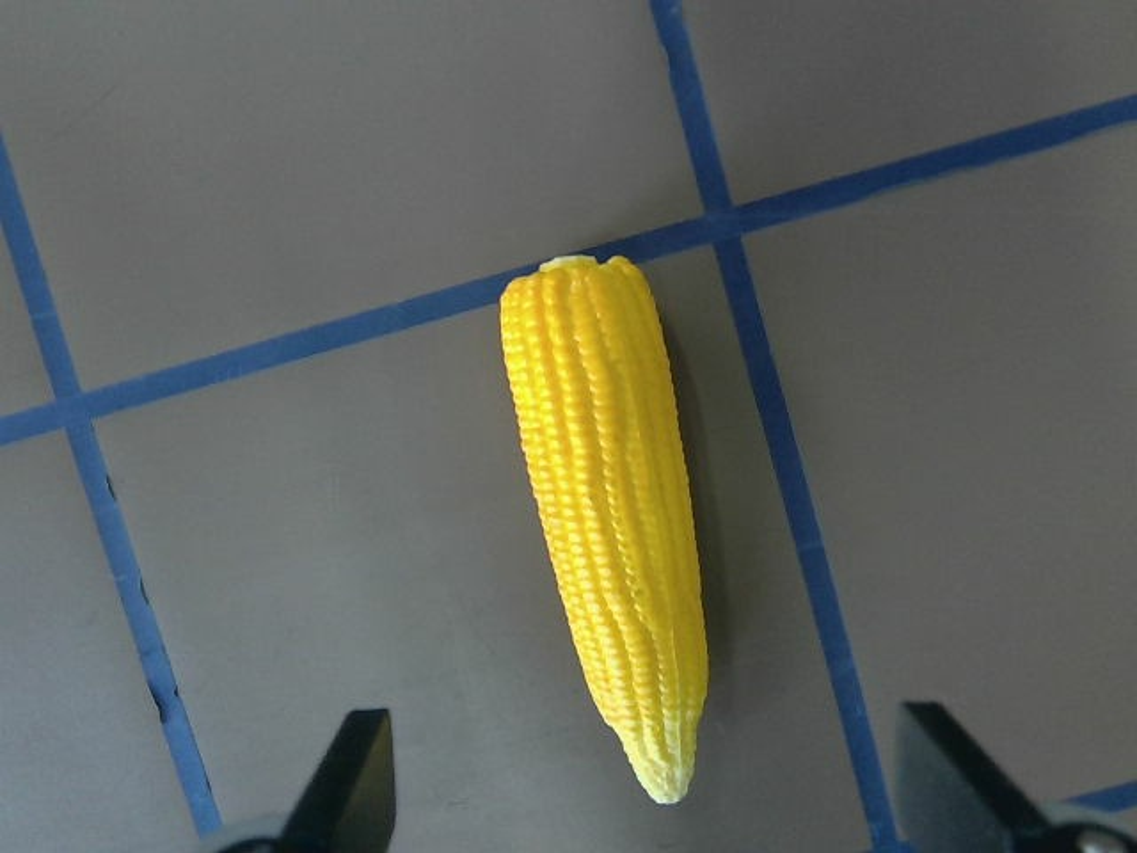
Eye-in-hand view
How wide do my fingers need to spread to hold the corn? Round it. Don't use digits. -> Five centimetres
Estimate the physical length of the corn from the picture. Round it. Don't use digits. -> Eighteen centimetres
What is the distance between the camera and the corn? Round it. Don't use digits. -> Twenty-five centimetres
